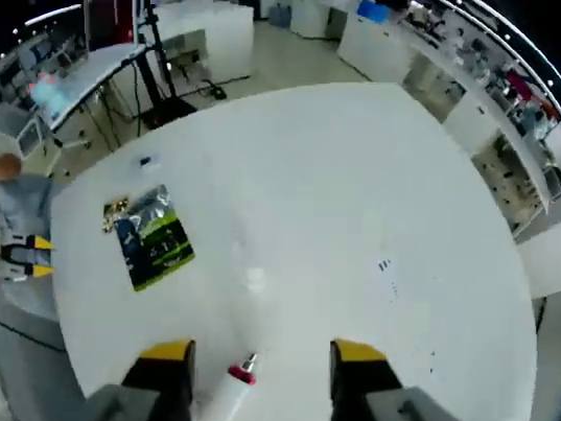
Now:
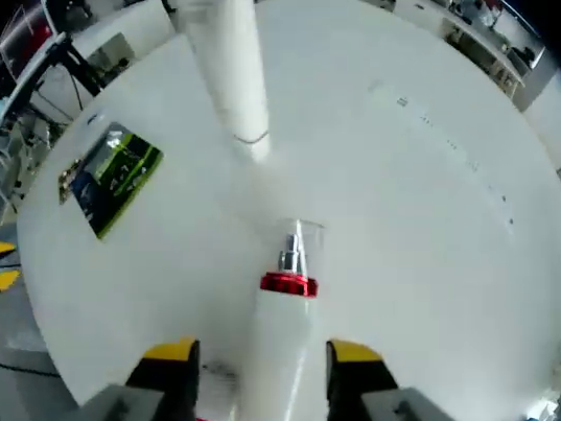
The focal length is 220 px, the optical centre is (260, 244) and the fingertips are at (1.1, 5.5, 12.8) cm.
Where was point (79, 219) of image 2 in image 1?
[120, 262]
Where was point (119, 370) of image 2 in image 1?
[116, 371]
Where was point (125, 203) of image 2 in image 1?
[160, 275]
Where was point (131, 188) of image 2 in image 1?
[165, 265]
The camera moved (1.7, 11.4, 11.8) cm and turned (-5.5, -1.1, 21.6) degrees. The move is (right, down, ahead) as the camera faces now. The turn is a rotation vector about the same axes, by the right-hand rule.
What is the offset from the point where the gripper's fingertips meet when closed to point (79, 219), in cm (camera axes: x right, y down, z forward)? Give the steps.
Match in image 1: (120, 262)
Lens distortion: too large to triangulate
Depth: about 20.6 cm
Right of the camera: about -22.9 cm
Down from the camera: about -3.1 cm
Offset = (right, down, depth) - fingertips = (-22.9, -3.1, 20.6) - (1.1, 5.5, 12.8) = (-24.0, -8.6, 7.8) cm
Between the fingers? no
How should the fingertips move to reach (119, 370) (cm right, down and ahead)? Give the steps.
Match in image 1: (116, 371)
Lens distortion: too large to triangulate
Depth: about 16.3 cm
Right of the camera: about -14.5 cm
Down from the camera: about 13.0 cm
Offset = (right, down, depth) - fingertips = (-14.5, 13.0, 16.3) - (1.1, 5.5, 12.8) = (-15.6, 7.5, 3.5) cm
Between the fingers? no
